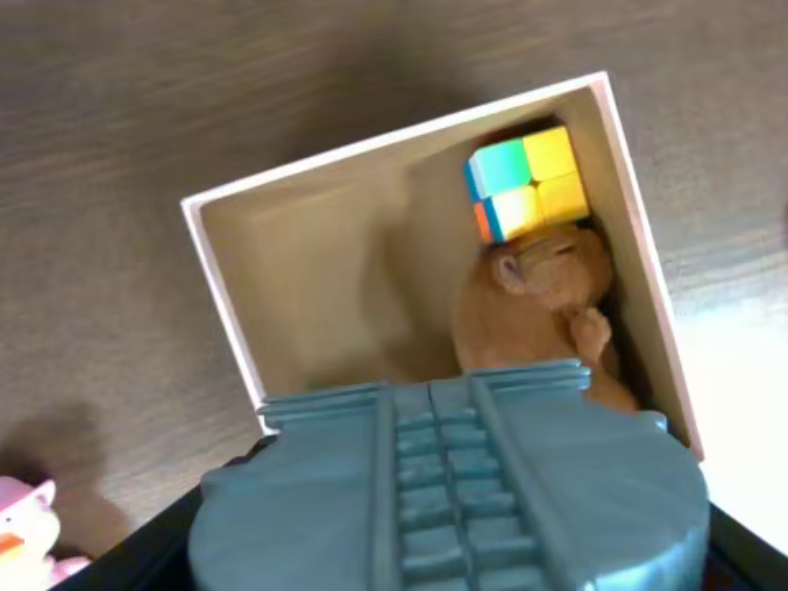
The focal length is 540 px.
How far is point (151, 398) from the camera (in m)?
0.319
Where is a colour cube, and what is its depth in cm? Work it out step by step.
Position in the image: (522, 174)
Opposite edges: (512, 141), (536, 228)
Span in pixels = sqrt((536 - 512)^2 + (228 - 141)^2) = 90 px
Physical span: about 4.7 cm
Depth = focal length * physical span / span in pixels = 540 * 4.7 / 90 = 28.2 cm
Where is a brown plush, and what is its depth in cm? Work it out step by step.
Position in the image: (527, 320)
Opposite edges: (455, 344), (603, 316)
Span in pixels = sqrt((603 - 455)^2 + (344 - 316)^2) = 151 px
Physical span: about 7.7 cm
Depth = focal length * physical span / span in pixels = 540 * 7.7 / 151 = 27.5 cm
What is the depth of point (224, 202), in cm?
23.8
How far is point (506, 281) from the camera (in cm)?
26.0
